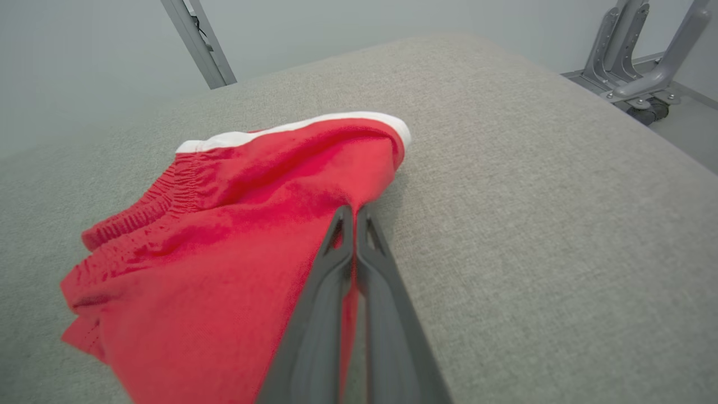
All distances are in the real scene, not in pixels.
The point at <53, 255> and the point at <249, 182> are 171 mm apart.
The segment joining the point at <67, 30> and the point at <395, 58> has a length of 651 mm.
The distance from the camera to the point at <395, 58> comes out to 323 mm.
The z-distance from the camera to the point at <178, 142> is 262 mm.
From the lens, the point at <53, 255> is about 187 mm away.
